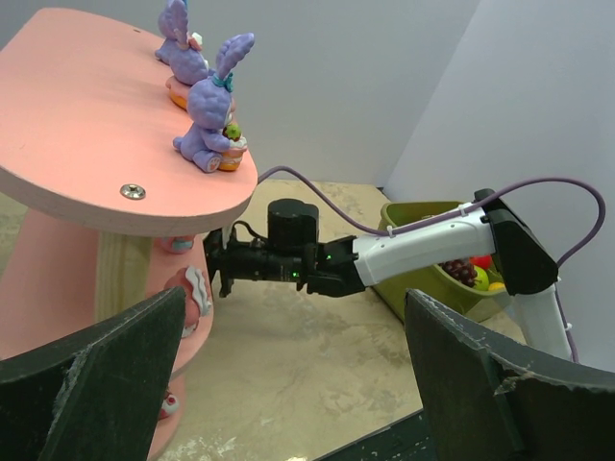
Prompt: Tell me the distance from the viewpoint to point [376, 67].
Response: It's 998 mm away.

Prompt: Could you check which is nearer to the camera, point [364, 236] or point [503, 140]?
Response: Closer: point [364, 236]

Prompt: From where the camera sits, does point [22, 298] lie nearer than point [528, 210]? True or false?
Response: true

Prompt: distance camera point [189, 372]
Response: The depth is 521 mm.

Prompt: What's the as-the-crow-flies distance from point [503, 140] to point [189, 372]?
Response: Looks like 926 mm.

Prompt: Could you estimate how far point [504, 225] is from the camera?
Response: Approximately 447 mm.

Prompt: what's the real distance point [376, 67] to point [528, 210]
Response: roughly 540 mm

